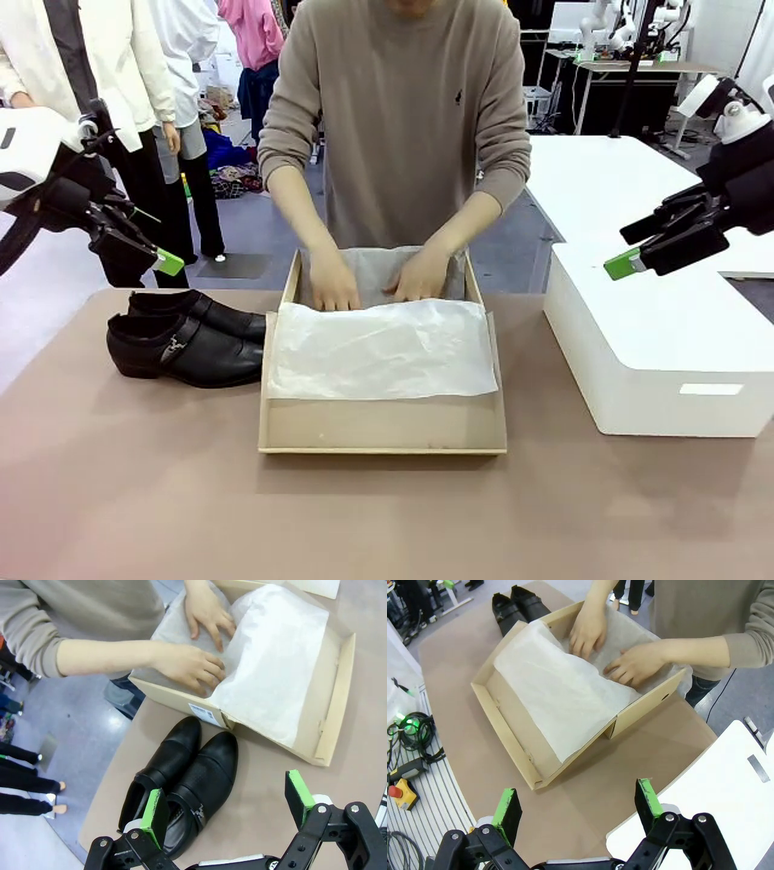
Of the pair the spot at (605, 811) and the spot at (570, 627), the one farther out is the spot at (570, 627).
Looking through the camera, the spot at (748, 700) is about 41.7 in away.
The z-distance from the camera to the box at (519, 741) is 20.9 in.
The spot at (570, 627) and the box at (519, 741) sit about 12.6 in from each other.
The depth at the spot at (411, 858) is 19.9 in.
Seen from the camera, of the spot at (655, 695) and the spot at (610, 630) the further one is the spot at (610, 630).
Straight-line distance, the spot at (605, 811) to the spot at (655, 695): 9.9 in.
